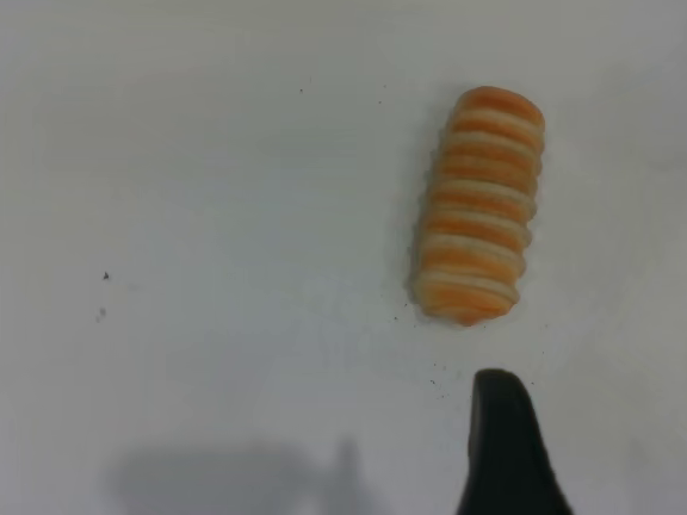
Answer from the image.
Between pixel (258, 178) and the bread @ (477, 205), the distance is 5.2 in.
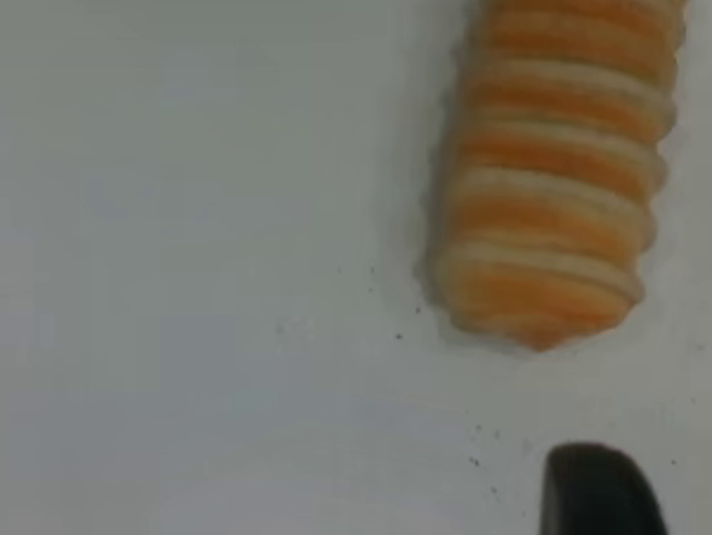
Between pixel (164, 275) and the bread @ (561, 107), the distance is 4.9 in.
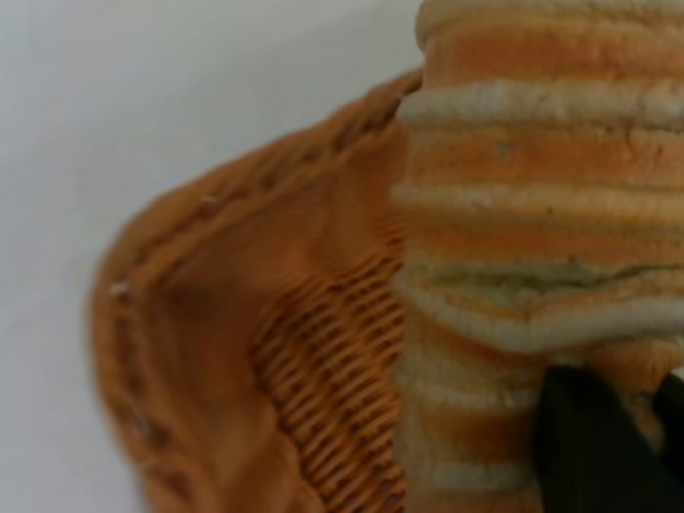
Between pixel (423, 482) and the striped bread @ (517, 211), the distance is 1.9 in.
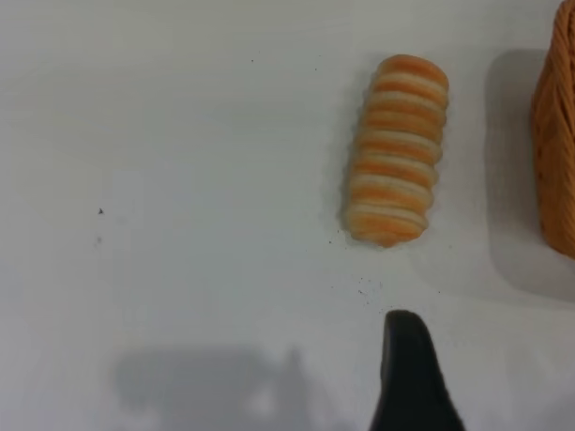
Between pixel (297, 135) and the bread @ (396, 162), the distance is 3.3 in.
